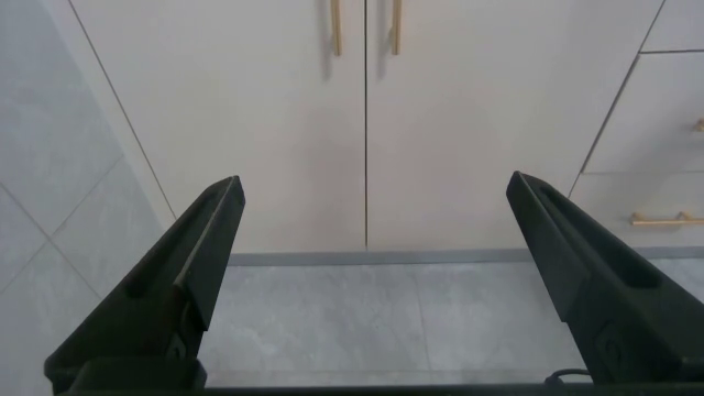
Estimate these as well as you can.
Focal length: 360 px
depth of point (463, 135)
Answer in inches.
24.7 inches
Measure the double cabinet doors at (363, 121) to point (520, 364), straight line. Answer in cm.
60.4 centimetres
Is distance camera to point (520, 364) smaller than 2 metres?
Yes
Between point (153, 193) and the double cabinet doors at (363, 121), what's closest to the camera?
The double cabinet doors at (363, 121)
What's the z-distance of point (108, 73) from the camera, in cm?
55.1 centimetres
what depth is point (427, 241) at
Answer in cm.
82.1 centimetres
